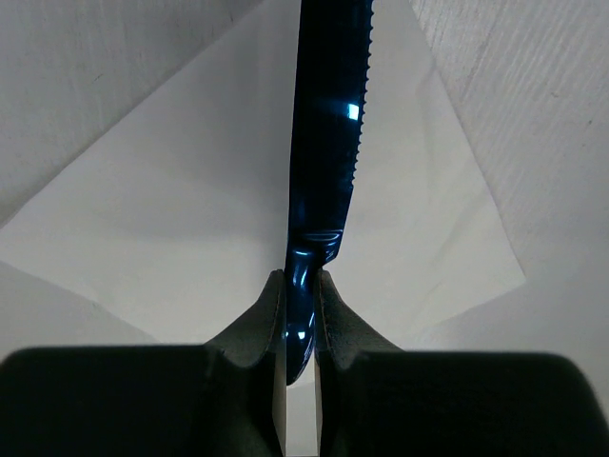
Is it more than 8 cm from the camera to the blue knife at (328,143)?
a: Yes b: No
a
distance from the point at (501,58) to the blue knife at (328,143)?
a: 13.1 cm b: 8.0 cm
b
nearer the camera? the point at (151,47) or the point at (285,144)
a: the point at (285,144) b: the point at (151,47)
b
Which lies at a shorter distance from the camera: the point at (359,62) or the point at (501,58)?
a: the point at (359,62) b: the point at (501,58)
a
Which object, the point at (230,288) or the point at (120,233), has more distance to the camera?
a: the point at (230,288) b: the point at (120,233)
a
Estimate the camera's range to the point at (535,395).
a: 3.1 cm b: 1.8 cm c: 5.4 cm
a
